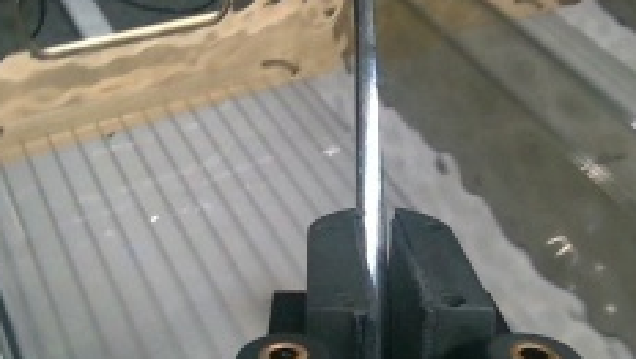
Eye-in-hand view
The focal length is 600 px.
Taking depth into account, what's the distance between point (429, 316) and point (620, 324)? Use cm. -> 14.7 centimetres
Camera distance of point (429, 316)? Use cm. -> 7.6 centimetres
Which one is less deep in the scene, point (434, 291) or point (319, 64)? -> point (434, 291)
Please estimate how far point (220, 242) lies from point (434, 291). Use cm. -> 15.5 centimetres
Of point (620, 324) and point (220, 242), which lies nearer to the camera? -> point (620, 324)
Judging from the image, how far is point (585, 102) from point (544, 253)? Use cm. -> 5.2 centimetres
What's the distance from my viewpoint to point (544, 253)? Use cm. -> 20.0 centimetres
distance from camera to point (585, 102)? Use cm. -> 19.7 centimetres
